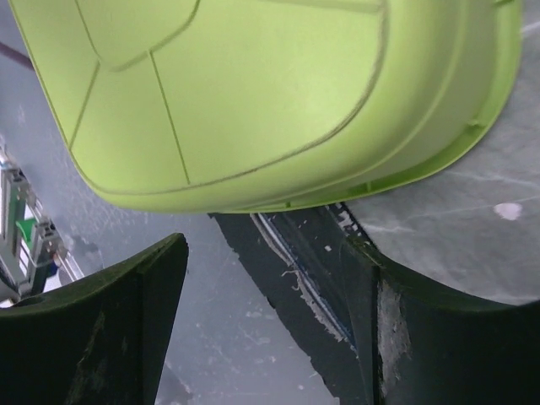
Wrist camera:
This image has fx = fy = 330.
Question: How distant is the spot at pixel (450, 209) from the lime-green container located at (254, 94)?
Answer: 12.2 centimetres

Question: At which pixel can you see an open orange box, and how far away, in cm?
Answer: This image doesn't seem to have an open orange box in it.

